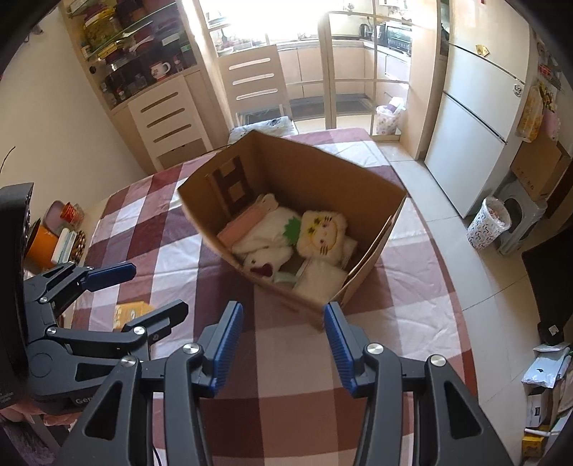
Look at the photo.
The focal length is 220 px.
The actual distance between the spot at pixel column 405, row 139 and the open cardboard box at column 315, row 172 is close to 178.8 cm.
The distance between the lens and the pink ribbed cloth at column 244, row 222 is 31.7 cm.
The estimated depth of the spot at pixel column 350, row 381 from the camera is 6.9 cm.
